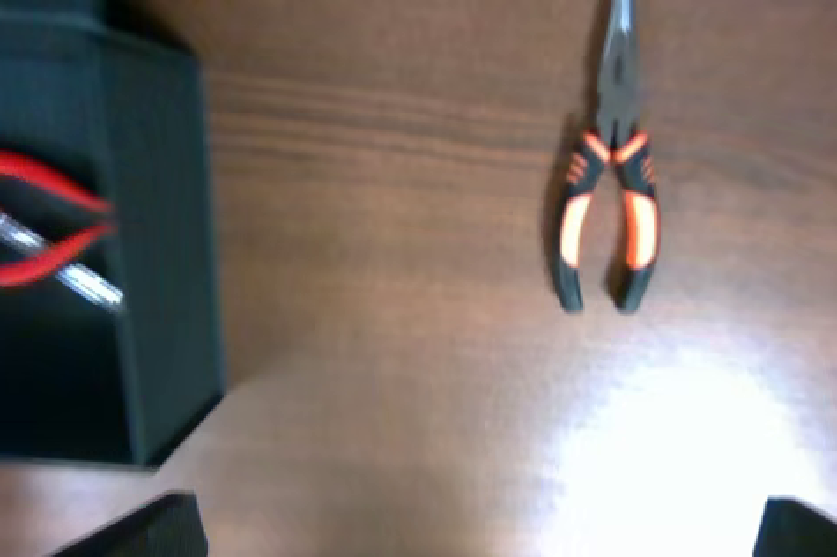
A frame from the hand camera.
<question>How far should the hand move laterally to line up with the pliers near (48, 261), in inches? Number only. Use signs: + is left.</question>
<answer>+9</answer>
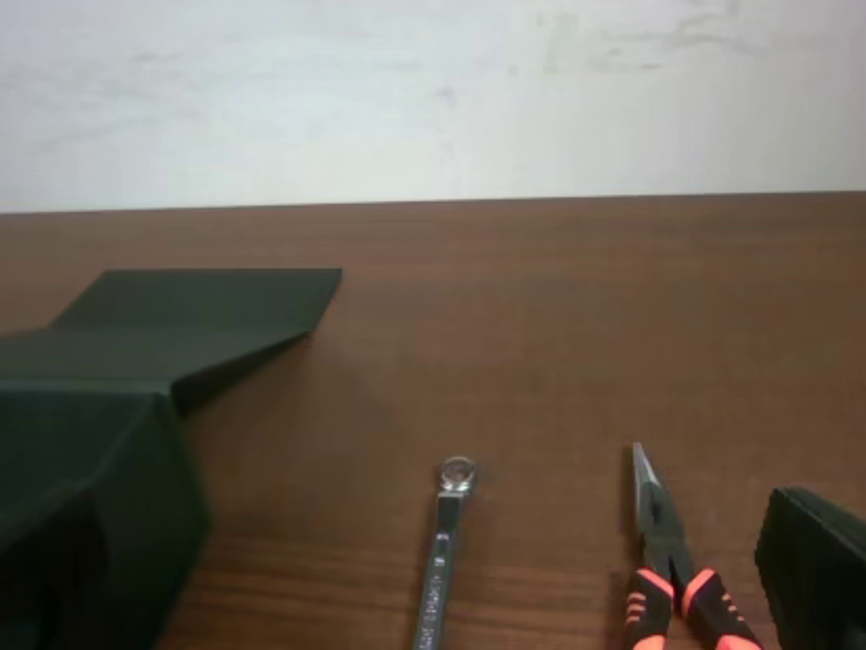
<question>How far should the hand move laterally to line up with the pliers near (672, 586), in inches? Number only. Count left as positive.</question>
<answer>-4</answer>
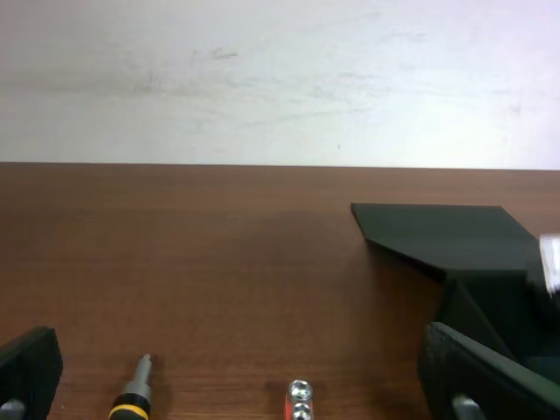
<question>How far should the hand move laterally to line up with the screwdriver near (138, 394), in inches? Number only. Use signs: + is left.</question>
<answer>+3</answer>
